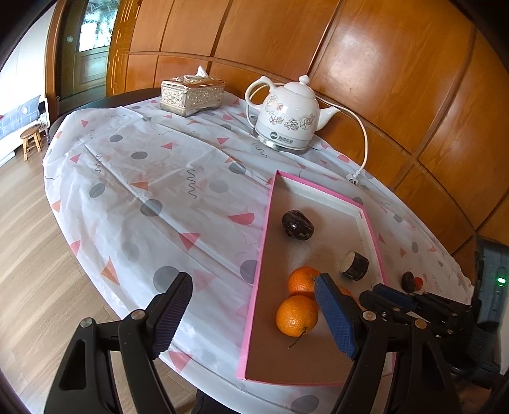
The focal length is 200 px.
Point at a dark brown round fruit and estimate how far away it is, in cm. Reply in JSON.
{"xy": [297, 226], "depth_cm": 23.9}
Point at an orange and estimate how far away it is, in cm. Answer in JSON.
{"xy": [297, 314], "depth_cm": 15.4}
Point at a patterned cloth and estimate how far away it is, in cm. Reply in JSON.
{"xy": [152, 193], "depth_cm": 24.4}
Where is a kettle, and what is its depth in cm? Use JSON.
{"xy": [290, 115], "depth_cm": 38.6}
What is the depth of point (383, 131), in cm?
41.5
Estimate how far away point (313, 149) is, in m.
0.519
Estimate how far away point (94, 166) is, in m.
0.241
